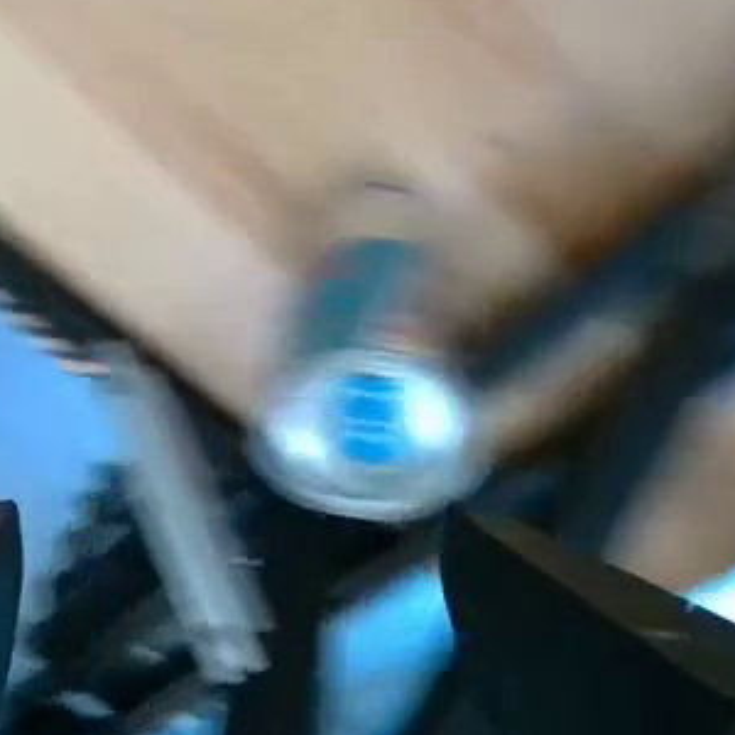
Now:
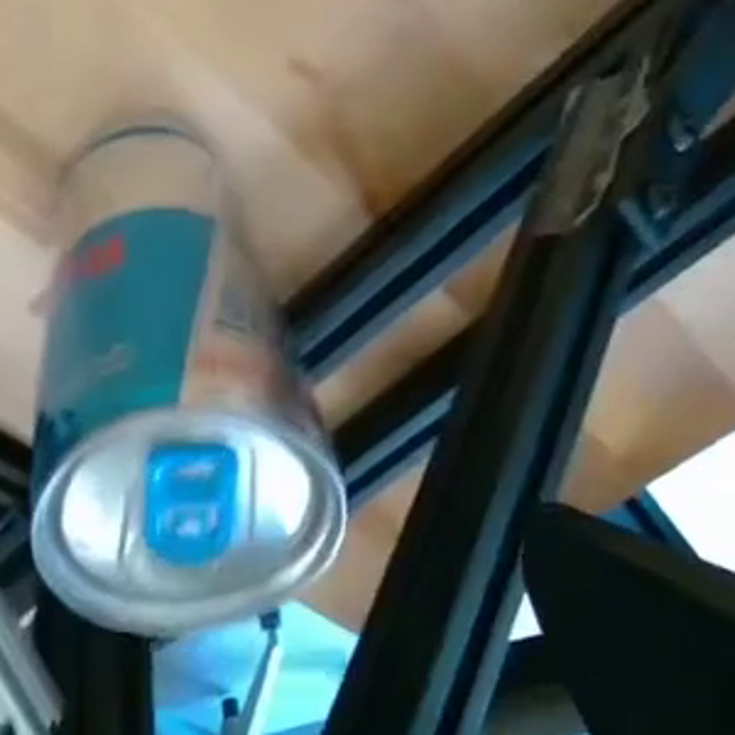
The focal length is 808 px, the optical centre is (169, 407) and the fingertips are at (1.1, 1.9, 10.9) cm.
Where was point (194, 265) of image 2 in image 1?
[395, 271]
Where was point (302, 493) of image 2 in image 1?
[445, 428]
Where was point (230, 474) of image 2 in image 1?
[400, 405]
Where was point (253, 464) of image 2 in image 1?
[415, 400]
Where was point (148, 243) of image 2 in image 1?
[364, 257]
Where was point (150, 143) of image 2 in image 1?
[374, 194]
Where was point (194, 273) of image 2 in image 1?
[395, 275]
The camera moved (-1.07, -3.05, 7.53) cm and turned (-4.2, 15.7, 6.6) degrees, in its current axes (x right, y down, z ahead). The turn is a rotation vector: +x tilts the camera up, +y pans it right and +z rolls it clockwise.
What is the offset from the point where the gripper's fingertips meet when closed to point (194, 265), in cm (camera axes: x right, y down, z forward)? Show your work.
Match in image 1: (395, 271)
Lens distortion: small
Corrected for the turn = (395, 271) rotated by (4.2, -15.7, -6.6) degrees = (150, 203)
Disparity in y = 203 - 265 = -62 px
Pixels from centre = 203 - 407 = -204 px
Depth = (focal length · move down - pixels from centre · move ahead) / disparity = (808 · (-3.05) - (-204) · 7.53) / (-62) = (-2464.4 - (-1536.12)) / (-62) = -928.28 / (-62) = 15.0 cm
Right of the camera = (x - centre x) · depth / focal length = (194 - 169) · 15.0 / 808 = 0.5 cm
Down from the camera = (y - centre y) · depth / focal length = (265 - 407) · 15.0 / 808 = -2.6 cm
Offset = (right, down, depth) - fingertips = (0.5, -2.6, 15.0) - (1.1, 1.9, 10.9) = (-0.6, -4.5, 4.1) cm
Between the fingers? no
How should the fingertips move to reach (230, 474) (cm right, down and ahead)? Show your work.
Match in image 1: (400, 405)
Lens distortion: small
Corrected for the turn = (400, 405) rotated by (4.2, -15.7, -6.6) degrees = (168, 333)
Disparity in y = 333 - 474 = -141 px
Pixels from centre = 333 - 407 = -74 px
Depth = (focal length · move down - pixels from centre · move ahead) / disparity = (808 · (-3.05) - (-74) · 7.53) / (-141) = (-2464.4 - (-557.22)) / (-141) = -1907.18 / (-141) = 13.5 cm
Right of the camera = (x - centre x) · depth / focal length = (230 - 169) · 13.5 / 808 = 1.0 cm
Down from the camera = (y - centre y) · depth / focal length = (474 - 407) · 13.5 / 808 = 1.1 cm
Offset = (right, down, depth) - fingertips = (1.0, 1.1, 13.5) - (1.1, 1.9, 10.9) = (-0.1, -0.8, 2.6) cm
Between the fingers? no
